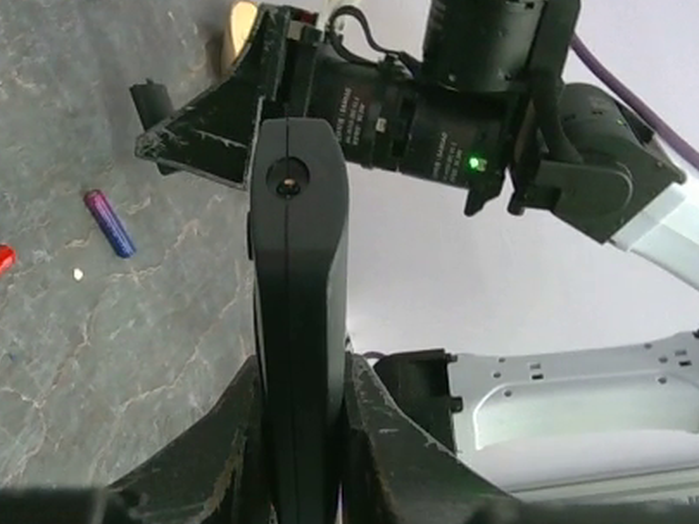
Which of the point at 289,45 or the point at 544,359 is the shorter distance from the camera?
the point at 289,45
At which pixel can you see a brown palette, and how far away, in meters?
I can't find the brown palette in this picture.
